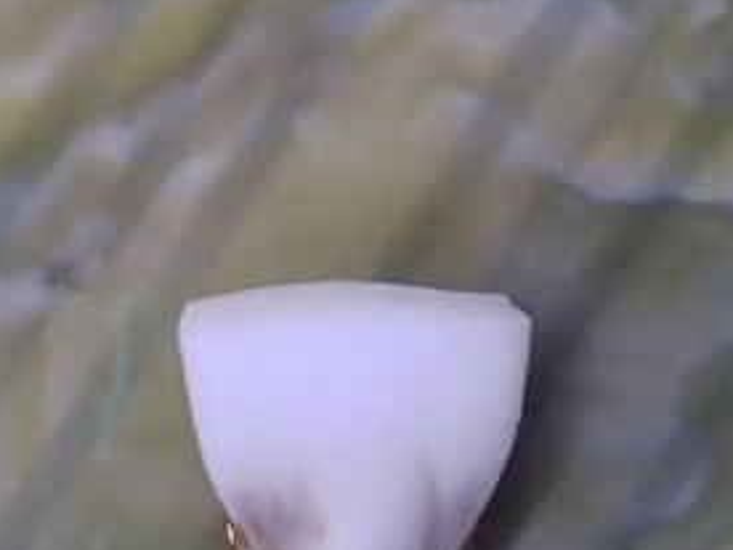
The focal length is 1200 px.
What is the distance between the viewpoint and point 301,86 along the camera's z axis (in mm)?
256

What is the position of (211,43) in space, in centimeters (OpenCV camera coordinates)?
(-3.2, -4.8, 25.3)

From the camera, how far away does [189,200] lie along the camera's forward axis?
0.26 m

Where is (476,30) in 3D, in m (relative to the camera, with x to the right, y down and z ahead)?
(0.023, -0.052, 0.257)

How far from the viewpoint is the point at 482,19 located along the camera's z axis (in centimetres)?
25.7

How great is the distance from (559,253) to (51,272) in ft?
0.36

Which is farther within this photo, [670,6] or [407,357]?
[670,6]

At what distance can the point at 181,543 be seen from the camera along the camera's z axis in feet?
0.88

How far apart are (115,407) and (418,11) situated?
0.11 metres

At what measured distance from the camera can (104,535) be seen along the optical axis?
26.8 cm

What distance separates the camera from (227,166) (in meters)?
0.26

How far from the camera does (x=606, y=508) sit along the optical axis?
0.905 feet

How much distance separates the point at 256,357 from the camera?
0.662 feet

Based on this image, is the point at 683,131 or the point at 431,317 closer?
the point at 431,317

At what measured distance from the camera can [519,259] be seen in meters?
0.27

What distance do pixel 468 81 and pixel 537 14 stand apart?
2.0cm

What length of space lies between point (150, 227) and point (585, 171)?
0.10 m

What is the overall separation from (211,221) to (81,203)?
2.8 centimetres

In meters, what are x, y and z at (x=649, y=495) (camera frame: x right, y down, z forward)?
(0.066, 0.051, 0.276)

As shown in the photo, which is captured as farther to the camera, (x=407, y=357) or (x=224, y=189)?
(x=224, y=189)
